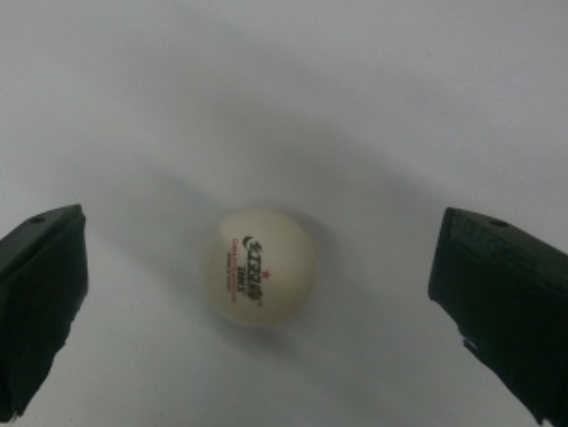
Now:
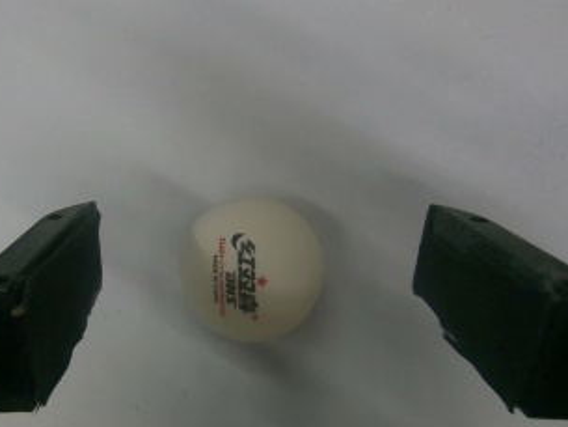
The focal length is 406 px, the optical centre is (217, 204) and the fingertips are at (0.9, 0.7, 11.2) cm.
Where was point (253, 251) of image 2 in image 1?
[259, 250]
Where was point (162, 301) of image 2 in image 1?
[179, 294]
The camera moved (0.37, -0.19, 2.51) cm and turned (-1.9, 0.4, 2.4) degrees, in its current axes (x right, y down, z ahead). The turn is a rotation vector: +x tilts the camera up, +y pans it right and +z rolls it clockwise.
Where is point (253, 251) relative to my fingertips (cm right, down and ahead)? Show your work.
Match in image 1: (259, 250)
Lens distortion: small, but there's too little parallax to triangulate reliably
Depth by eye: about 9.6 cm
Right of the camera = (x - centre x) * depth / focal length = (253 - 217) * 9.6 / 406 = 0.9 cm
Down from the camera = (y - centre y) * depth / focal length = (251 - 204) * 9.6 / 406 = 1.1 cm
From the fingertips = (right, down, depth) - fingertips = (0.9, 1.1, 9.6) - (0.9, 0.7, 11.2) = (0.0, 0.4, -1.6) cm
If I closed now, would that point be between the fingertips? yes
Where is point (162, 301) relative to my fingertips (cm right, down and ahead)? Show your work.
Match in image 1: (179, 294)
Lens distortion: small
Corrected for the turn = (179, 294) rotated by (1.9, -0.4, -2.4) degrees = (180, 282)
Shift in y = 282 - 301 = -19 px
Pixels from centre = 282 - 204 = 78 px
Depth = (focal length * move down - pixels from centre * move ahead) / shift = (406 * (-0.19) - 78 * 2.51) / (-19) = (-77.14 - 195.78) / (-19) = -272.92 / (-19) = 14.4 cm
Right of the camera = (x - centre x) * depth / focal length = (162 - 217) * 14.4 / 406 = -2.0 cm
Down from the camera = (y - centre y) * depth / focal length = (301 - 204) * 14.4 / 406 = 3.4 cm
From the fingertips = (right, down, depth) - fingertips = (-2.0, 3.4, 14.4) - (0.9, 0.7, 11.2) = (-2.9, 2.7, 3.2) cm
If I closed now, would that point be between the fingertips? no
